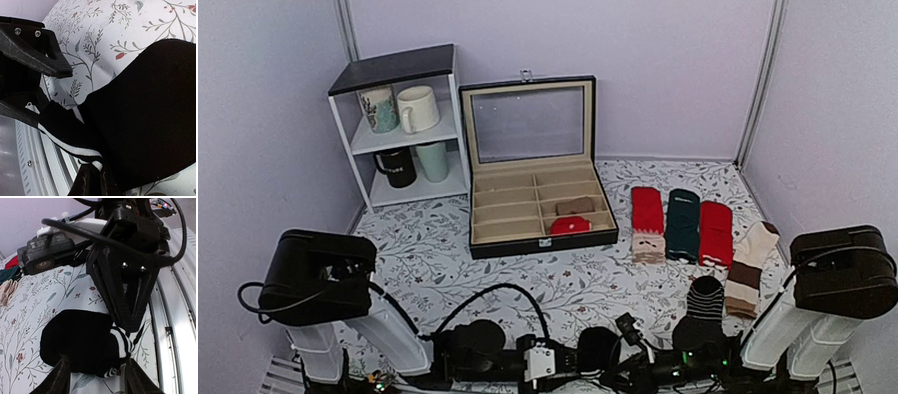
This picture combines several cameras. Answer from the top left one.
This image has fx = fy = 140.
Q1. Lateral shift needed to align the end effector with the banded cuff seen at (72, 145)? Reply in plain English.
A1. The arm's lateral step to align the jaws with the banded cuff seen at (72, 145) is 0.015 metres to the left.

